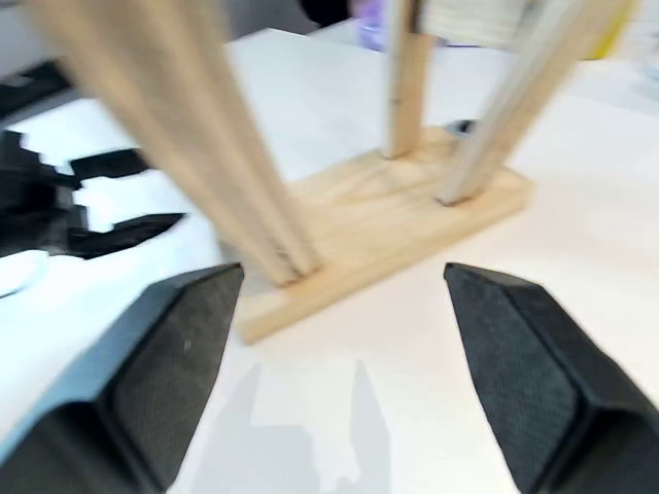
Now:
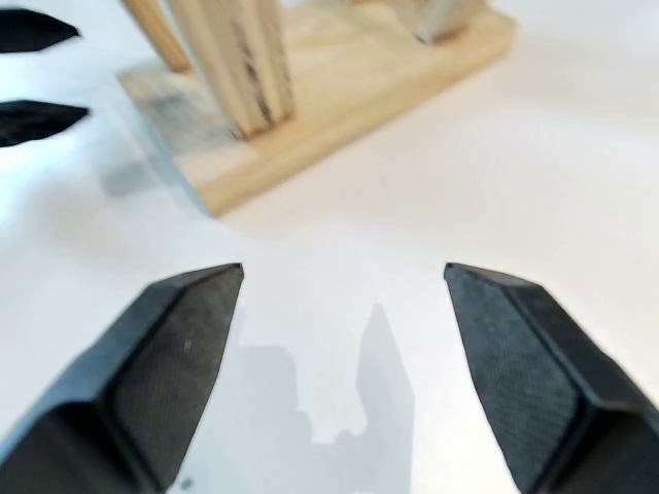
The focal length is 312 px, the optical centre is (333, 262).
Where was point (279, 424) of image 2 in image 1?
out of view
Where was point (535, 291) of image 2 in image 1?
on the gripper
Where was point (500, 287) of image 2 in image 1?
on the gripper
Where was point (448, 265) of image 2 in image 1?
on the gripper
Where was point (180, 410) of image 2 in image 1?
on the gripper
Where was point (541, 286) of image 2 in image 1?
on the gripper
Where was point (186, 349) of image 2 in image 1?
on the gripper
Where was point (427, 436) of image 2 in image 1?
out of view
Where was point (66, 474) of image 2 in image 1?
on the gripper
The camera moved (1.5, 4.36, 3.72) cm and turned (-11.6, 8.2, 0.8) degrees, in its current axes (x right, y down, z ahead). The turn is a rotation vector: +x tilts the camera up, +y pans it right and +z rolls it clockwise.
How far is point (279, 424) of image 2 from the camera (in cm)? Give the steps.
In image 1: out of view, so can't triangulate
Estimated depth ≈ 12.1 cm
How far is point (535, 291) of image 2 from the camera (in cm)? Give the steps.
In image 1: it moves with the camera, so can't triangulate
Estimated depth ≈ 6.8 cm
